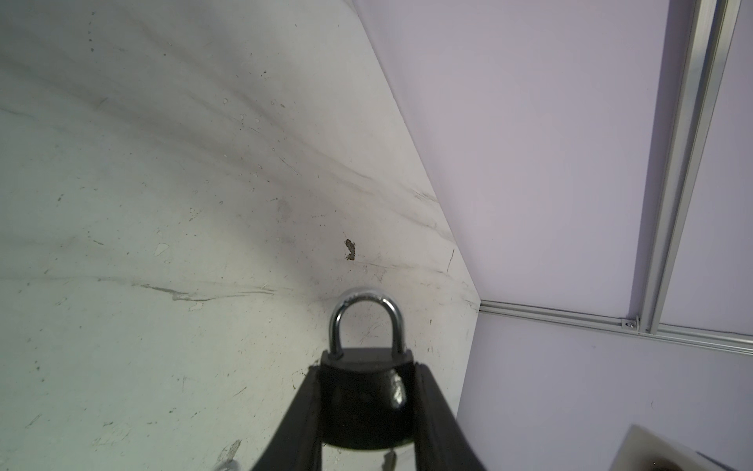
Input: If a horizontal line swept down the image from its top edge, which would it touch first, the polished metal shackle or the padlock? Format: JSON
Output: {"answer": "the polished metal shackle"}
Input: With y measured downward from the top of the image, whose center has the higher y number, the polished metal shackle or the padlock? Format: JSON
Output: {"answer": "the padlock"}
